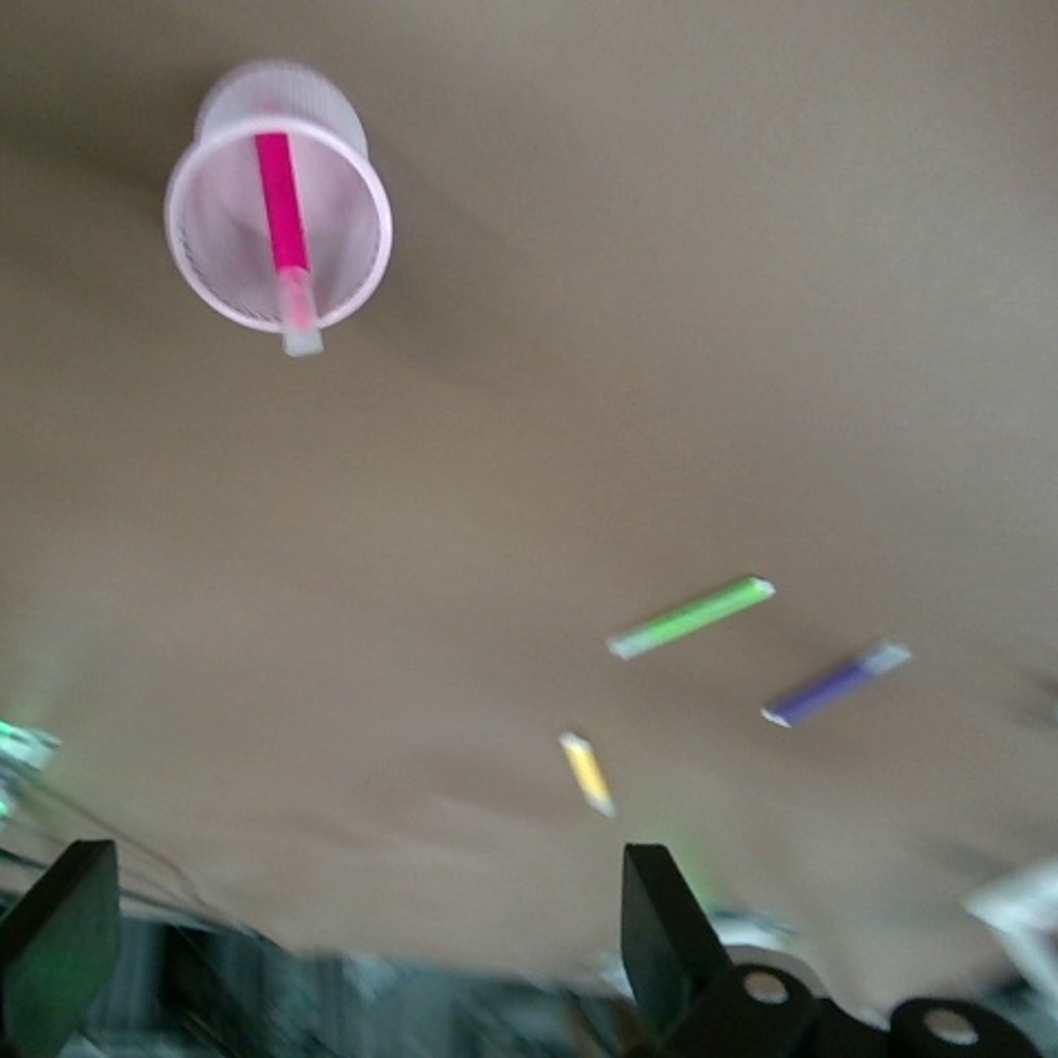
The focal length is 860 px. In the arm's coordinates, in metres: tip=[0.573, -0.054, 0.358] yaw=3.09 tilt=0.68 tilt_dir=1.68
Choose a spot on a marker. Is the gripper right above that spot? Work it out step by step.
Marker: pixel (283, 203)
Going straight down, the gripper lands at: (308, 174)
Gap right in the image ≈ -0.012 m
Gap up in the image ≈ 0.005 m (measured in the arm's xy plane; from this camera angle, the point appears below the landing spot)
Image right, in the arm's axes = (cos(yaw), sin(yaw)) = (cos(3.09), sin(3.09)) = (-0.999, 0.052)
Image up, in the arm's axes = (-sin(yaw), cos(yaw)) = (-0.052, -0.999)
Move = gap right · image right + gap up · image up = -0.012 · (-0.999, 0.052) + 0.005 · (-0.052, -0.999) = (0.012, -0.006) m
Goal = tip + move = (0.573, -0.054) + (0.012, -0.006) = (0.585, -0.060) m
Distance to move = √(0.012² + (-0.006)²) = 0.013 m
Lined up (within 0.02 m)? 0.013 < 0.02, so yes
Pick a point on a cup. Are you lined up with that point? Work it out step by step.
Cup: pixel (212, 232)
Going straight down, the gripper lands at: (308, 174)
Gap right in the image ≈ -0.047 m
Gap up in the image ≈ -0.008 m
Image right, in the arm's axes = (cos(yaw), sin(yaw)) = (cos(3.09), sin(3.09)) = (-0.999, 0.052)
Image up, in the arm's axes = (-sin(yaw), cos(yaw)) = (-0.052, -0.999)
Move = gap right · image right + gap up · image up = -0.047 · (-0.999, 0.052) + (-0.008) · (-0.052, -0.999) = (0.047, 0.006) m
Goal = tip + move = (0.573, -0.054) + (0.047, 0.006) = (0.620, -0.048) m
Distance to move = √(0.047² + 0.006²) = 0.047 m
Lined up (within 0.02 m)? 0.047 ≥ 0.02, so no
